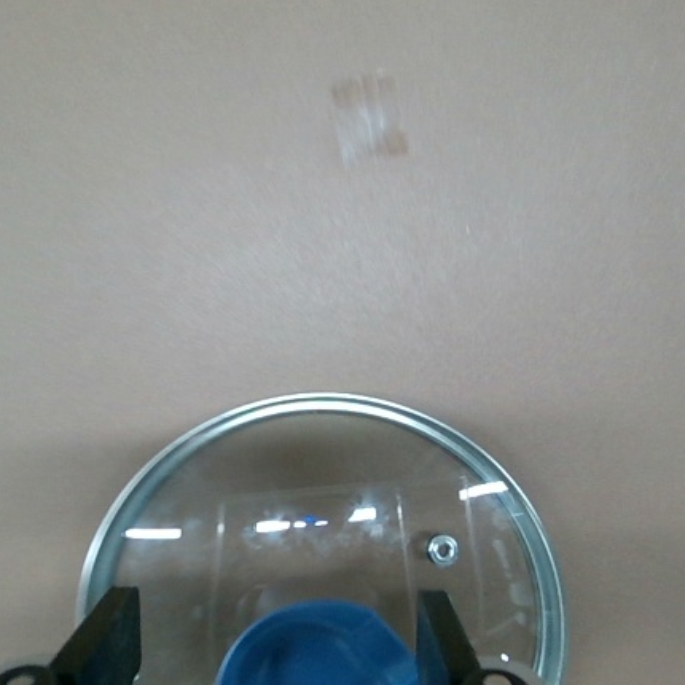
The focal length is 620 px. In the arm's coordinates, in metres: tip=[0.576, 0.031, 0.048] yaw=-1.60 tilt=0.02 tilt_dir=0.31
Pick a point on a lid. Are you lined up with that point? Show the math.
Lid: pixel (297, 499)
Where the gripper would land: (279, 605)
Gap right in the image ~ 0.004 m
Gap up in the image ~ 0.017 m
Image right, in the arm's axes = (cos(yaw), sin(yaw)) = (cos(-1.60), sin(-1.60)) = (-0.029, -1.000)
Image up, in the arm's axes = (-sin(yaw), cos(yaw)) = (1.000, -0.029)
Move = gap right * image right + gap up * image up = 0.004 * (-0.029, -1.000) + 0.017 * (1.000, -0.029) = (0.017, -0.004) m
New position = tip + move = (0.576, 0.031) + (0.017, -0.004) = (0.593, 0.027) m
Length of the move = sqrt(0.017**2 + (-0.004)**2) = 0.017 m
Lined up (within 0.02 m)? 0.017 < 0.02, so yes
